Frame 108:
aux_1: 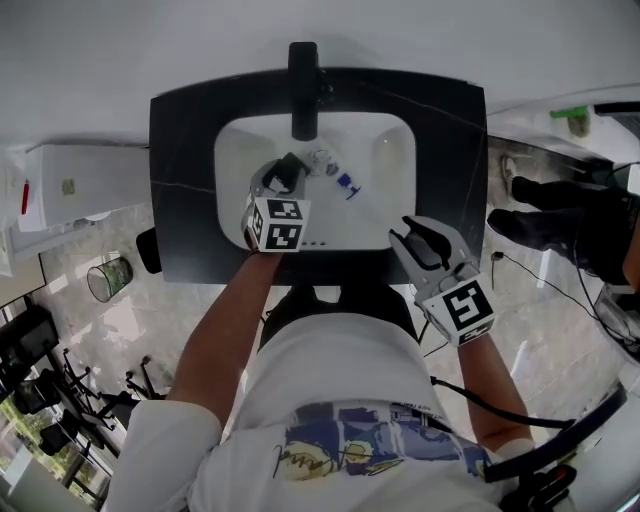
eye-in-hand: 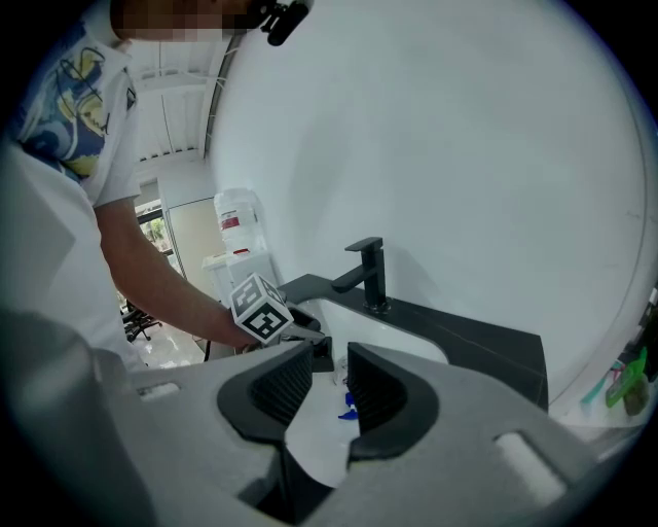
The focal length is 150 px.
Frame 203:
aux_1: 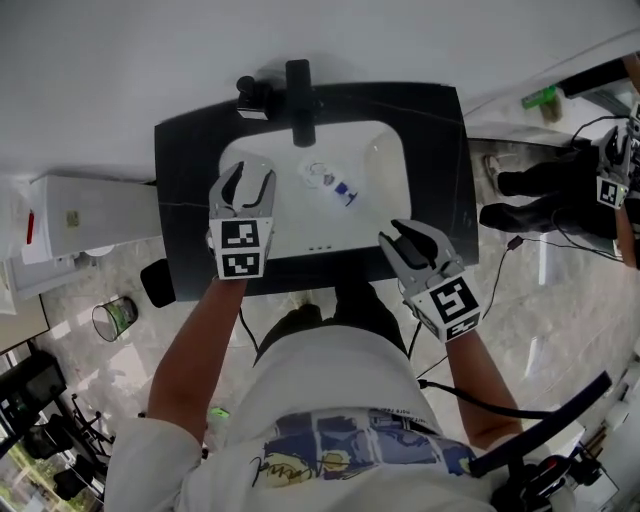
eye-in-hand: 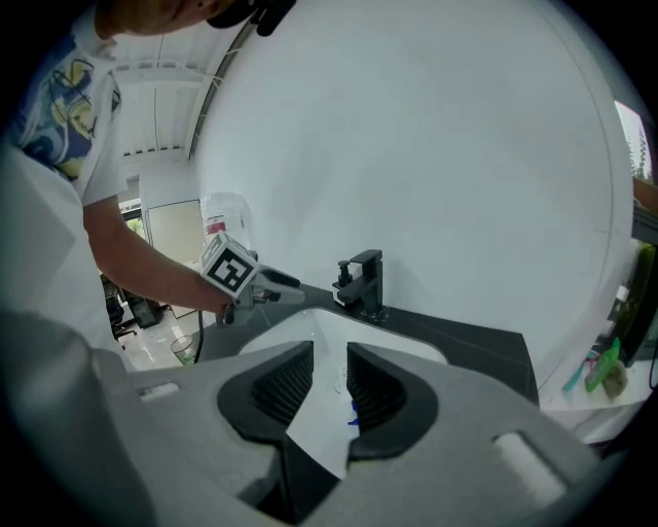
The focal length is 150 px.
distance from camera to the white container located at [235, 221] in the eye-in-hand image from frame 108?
roughly 85.4 centimetres
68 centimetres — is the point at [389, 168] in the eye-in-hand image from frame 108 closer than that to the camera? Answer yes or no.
yes
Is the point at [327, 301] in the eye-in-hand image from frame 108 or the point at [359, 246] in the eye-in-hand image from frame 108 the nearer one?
the point at [359, 246] in the eye-in-hand image from frame 108
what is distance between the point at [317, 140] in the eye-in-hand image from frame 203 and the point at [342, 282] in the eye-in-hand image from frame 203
roughly 47.1 centimetres
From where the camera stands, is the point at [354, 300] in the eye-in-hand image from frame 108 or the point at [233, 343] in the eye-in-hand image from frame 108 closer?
the point at [233, 343] in the eye-in-hand image from frame 108
